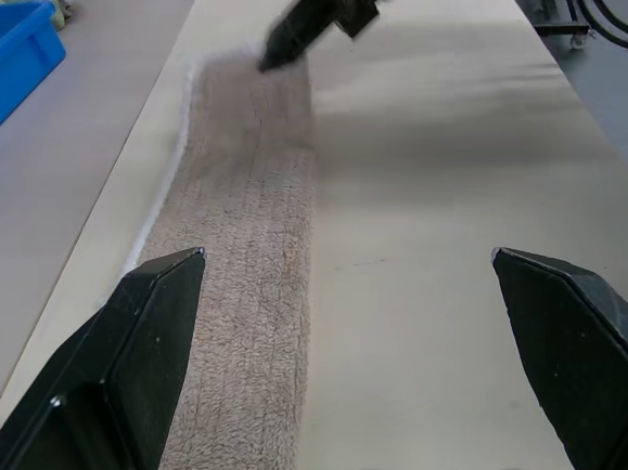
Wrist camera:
**Question:** Distance from the surface at (x=111, y=153) to the surface at (x=62, y=0)? I need it in inches. Use a full sentence.
**Answer:** The direct distance between the surface at (x=62, y=0) and the surface at (x=111, y=153) works out to 13.7 inches.

**Question:** Between the surface at (x=393, y=301) and the towel located at (x=240, y=305), how far is it? I need it in inches. Use a full sentence.
**Answer:** As the crow flies, the towel located at (x=240, y=305) to the surface at (x=393, y=301) is 3.2 inches.

